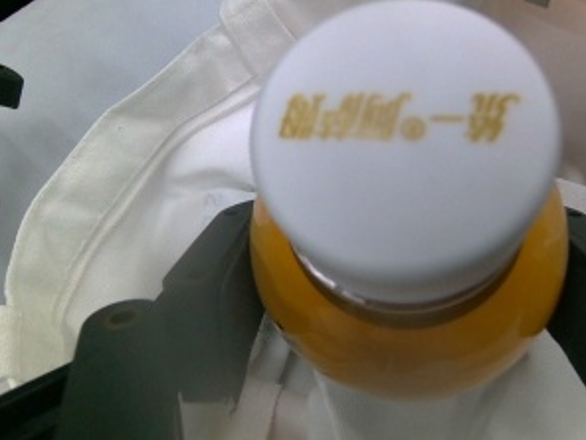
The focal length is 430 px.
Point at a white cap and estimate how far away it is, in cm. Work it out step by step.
Position in the image: (406, 129)
Endpoints: (274, 73), (530, 221)
Size in pixels = sqrt((530 - 274)**2 + (221 - 73)**2) = 296 px
True size ~ 3.5 cm
Distance = focal length * true size / size in pixels = 430 * 3.5 / 296 = 5.1 cm
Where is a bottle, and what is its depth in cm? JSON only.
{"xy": [408, 236], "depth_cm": 4.7}
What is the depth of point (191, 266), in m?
0.075
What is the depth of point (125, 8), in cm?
32.4
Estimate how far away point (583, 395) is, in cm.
13.2
